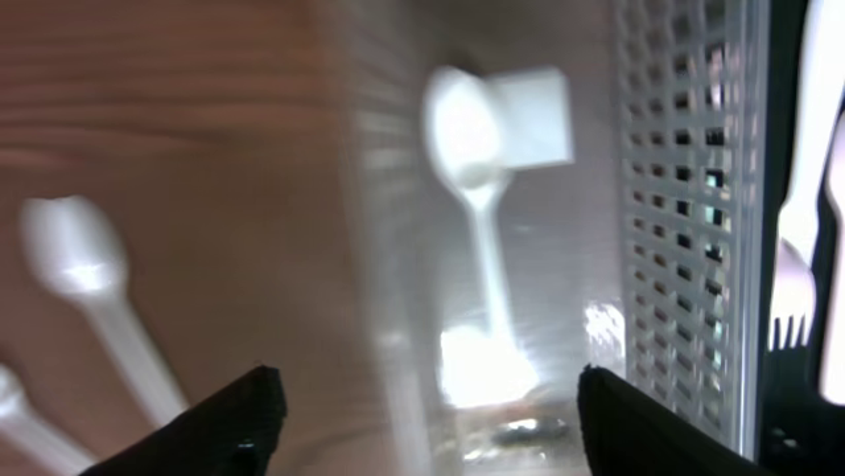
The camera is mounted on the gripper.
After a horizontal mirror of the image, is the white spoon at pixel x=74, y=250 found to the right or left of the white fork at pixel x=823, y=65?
right
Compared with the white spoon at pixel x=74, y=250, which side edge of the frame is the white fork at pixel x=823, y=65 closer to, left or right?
right
